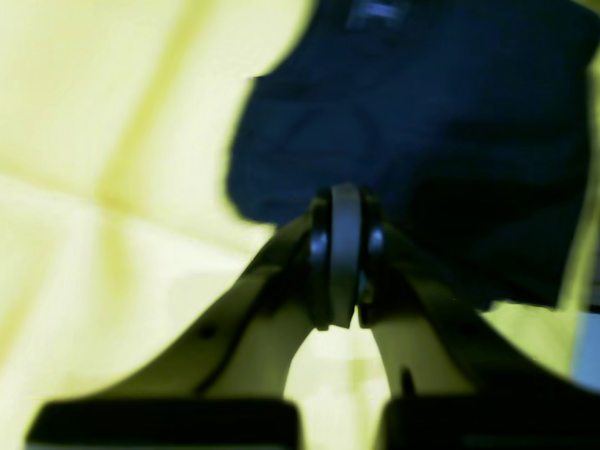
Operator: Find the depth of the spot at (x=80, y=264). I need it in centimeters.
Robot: 19.5 centimeters.
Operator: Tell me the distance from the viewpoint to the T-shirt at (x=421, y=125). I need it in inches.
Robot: Roughly 9.6 inches from the viewpoint.
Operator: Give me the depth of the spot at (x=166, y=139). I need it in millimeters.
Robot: Its depth is about 211 millimeters.
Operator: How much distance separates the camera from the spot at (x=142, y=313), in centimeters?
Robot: The spot at (x=142, y=313) sits about 19.8 centimeters away.
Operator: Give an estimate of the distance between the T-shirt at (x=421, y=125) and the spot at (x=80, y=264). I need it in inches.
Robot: Around 9.1 inches, point to point.
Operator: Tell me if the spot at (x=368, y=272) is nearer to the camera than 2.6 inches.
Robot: No
